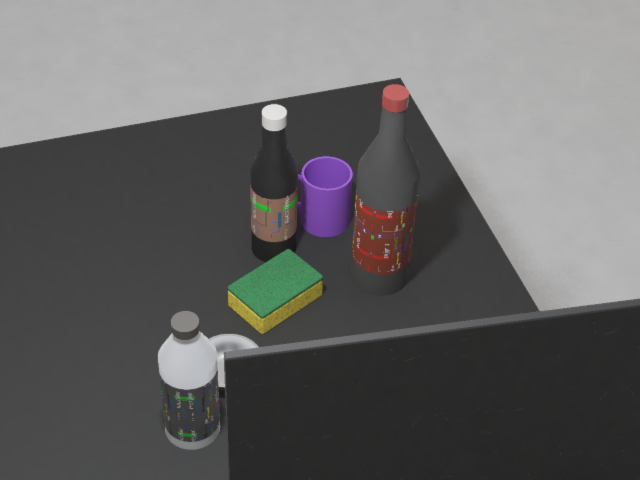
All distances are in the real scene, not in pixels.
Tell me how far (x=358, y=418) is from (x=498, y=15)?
2506 mm

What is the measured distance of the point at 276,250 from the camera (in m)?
1.61

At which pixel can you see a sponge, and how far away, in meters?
(275, 290), 1.541 meters

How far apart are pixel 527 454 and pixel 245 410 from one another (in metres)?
0.26

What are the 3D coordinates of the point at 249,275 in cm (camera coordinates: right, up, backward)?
(-9.0, -4.5, -155.8)

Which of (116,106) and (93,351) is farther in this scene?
(116,106)

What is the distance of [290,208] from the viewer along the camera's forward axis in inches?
61.64

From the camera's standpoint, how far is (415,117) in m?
1.85

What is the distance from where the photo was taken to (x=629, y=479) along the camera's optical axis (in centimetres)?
106.2

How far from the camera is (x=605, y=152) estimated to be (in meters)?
2.89

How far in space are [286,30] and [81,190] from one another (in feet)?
5.19

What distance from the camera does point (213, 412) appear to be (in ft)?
4.54

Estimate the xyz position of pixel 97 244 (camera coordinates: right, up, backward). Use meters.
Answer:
(-0.297, -0.006, -1.639)

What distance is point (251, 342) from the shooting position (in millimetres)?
1490

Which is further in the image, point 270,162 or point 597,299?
point 597,299

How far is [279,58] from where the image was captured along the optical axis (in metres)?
3.11

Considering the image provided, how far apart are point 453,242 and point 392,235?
6.91 inches

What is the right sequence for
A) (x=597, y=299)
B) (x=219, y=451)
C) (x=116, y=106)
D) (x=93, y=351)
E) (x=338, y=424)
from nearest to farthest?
(x=338, y=424), (x=219, y=451), (x=93, y=351), (x=597, y=299), (x=116, y=106)
